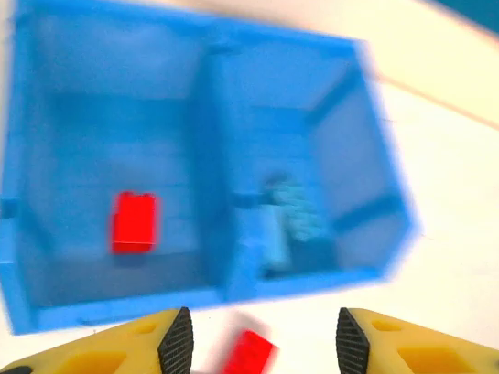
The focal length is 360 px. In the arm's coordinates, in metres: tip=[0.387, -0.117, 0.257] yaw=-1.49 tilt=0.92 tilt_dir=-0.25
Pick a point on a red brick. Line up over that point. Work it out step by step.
Red brick: pixel (243, 369)
Where the gripper would land: (152, 341)
Error right in the picture ≈ 0.073 m
Error up in the picture ≈ -0.022 m
Picture right, in the arm's axes = (cos(yaw), sin(yaw)) = (cos(-1.49), sin(-1.49)) = (0.081, -0.997)
Picture up, in the arm's axes = (-sin(yaw), cos(yaw)) = (0.997, 0.081)
Move = error right × picture right + error up × picture up = 0.073 × (0.081, -0.997) + (-0.022) × (0.997, 0.081) = (-0.016, -0.075) m
Target = tip + move = (0.387, -0.117) + (-0.016, -0.075) = (0.371, -0.192) m
Length of the move = √((-0.016)² + (-0.075)²) = 0.077 m
Already lined up (within 0.02 m)? 0.077 ≥ 0.02, so no
